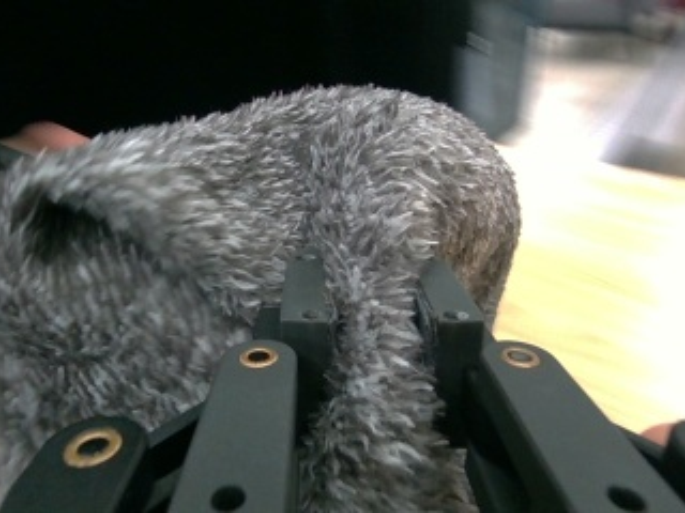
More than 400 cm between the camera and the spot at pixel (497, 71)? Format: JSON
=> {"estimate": false}
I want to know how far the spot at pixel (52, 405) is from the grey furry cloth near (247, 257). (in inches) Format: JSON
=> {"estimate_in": 2.2}
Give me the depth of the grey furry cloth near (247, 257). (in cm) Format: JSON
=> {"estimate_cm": 10.2}
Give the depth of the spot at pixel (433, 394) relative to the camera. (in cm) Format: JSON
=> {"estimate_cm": 7.8}
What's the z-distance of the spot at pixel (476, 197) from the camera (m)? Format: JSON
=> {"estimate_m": 0.118}
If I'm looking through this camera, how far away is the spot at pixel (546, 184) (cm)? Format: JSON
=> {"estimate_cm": 46.1}
